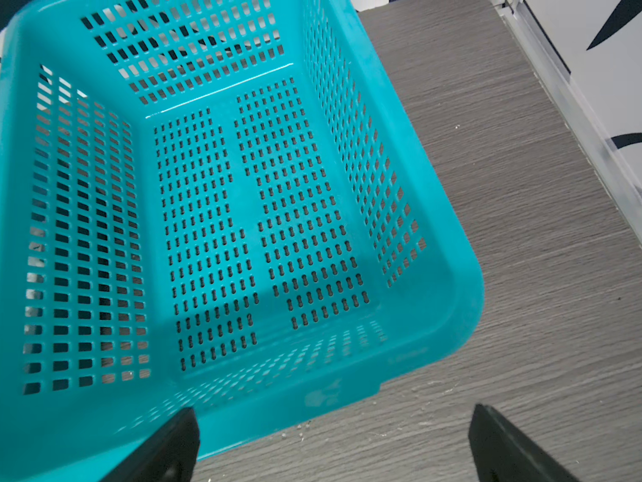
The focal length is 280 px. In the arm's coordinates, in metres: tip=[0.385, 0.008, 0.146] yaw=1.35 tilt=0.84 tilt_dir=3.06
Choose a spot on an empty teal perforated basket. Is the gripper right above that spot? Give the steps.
Empty teal perforated basket: at (230, 198)
Going straight down, the gripper lands at: (353, 408)
Offset right in the image ≈ -0.131 m
Offset up in the image ≈ 0.162 m
Image right, in the arm's axes = (cos(yaw), sin(yaw)) = (cos(1.35), sin(1.35)) = (0.219, 0.976)
Image up, in the arm's axes = (-sin(yaw), cos(yaw)) = (-0.976, 0.219)
Move = offset right × image right + offset up × image up = -0.131 × (0.219, 0.976) + 0.162 × (-0.976, 0.219) = (-0.187, -0.092) m
New position = tip + move = (0.385, 0.008) + (-0.187, -0.092) = (0.198, -0.084) m
Length of the move = √((-0.187)² + (-0.092)²) = 0.208 m
Lined up (within 0.02 m)? 0.208 ≥ 0.02, so no
